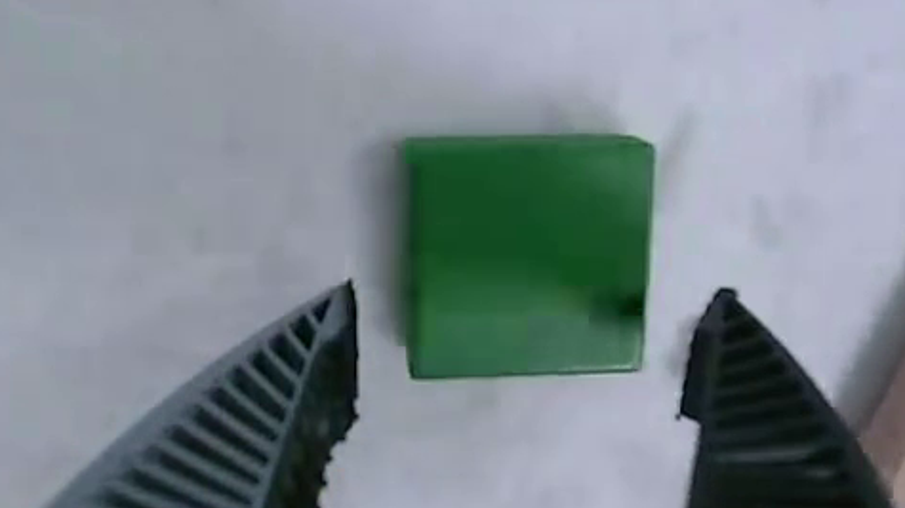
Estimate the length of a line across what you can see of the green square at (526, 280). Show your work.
Actual span ≈ 3.6 cm
Endpoints: (526, 136), (526, 375)
Span in the image = 375 − 136 = 239 px
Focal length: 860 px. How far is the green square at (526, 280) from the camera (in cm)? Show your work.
Distance = focal length × actual span ÷ span in the image = 860 × 3.6 ÷ 239 = 13.0 cm
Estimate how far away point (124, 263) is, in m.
0.127
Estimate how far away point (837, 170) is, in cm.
13.7
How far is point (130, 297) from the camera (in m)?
0.128
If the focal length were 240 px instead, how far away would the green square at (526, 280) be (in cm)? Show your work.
Distance = focal length × actual span ÷ span in the image = 240 × 3.6 ÷ 239 = 3.6 cm
